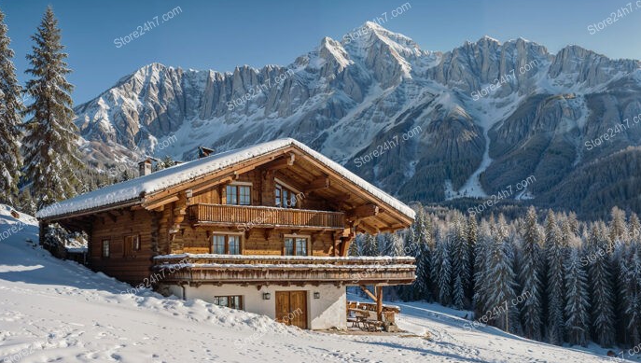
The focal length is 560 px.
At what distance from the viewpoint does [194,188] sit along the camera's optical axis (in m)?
21.4

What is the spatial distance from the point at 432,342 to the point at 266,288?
6.80 meters

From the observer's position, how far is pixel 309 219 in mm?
24640

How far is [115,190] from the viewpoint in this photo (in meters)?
22.3

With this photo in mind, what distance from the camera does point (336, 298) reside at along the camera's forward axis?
24431mm

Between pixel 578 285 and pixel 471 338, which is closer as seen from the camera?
pixel 471 338

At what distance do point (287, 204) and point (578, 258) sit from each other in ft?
173

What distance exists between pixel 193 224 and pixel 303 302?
18.9ft

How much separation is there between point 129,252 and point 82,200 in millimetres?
3142

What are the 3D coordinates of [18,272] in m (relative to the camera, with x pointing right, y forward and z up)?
(-11.54, 21.24, -3.49)

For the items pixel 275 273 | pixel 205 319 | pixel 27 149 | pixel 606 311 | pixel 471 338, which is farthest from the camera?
pixel 606 311

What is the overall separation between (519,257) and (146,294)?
210ft

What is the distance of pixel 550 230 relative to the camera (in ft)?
238

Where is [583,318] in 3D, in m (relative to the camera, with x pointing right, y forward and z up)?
(30.11, 63.57, -15.70)

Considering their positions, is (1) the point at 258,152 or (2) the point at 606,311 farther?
(2) the point at 606,311

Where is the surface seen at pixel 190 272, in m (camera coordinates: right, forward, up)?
(-4.57, 19.59, -3.22)

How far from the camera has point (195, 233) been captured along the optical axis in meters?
22.8

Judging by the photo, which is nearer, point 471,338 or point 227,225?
point 227,225

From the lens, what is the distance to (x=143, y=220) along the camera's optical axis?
74.7 ft

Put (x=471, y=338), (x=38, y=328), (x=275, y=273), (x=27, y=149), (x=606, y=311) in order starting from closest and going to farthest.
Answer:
(x=38, y=328) < (x=275, y=273) < (x=471, y=338) < (x=27, y=149) < (x=606, y=311)

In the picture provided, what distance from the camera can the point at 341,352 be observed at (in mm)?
15994

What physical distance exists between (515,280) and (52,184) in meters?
59.7

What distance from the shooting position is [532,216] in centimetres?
7418
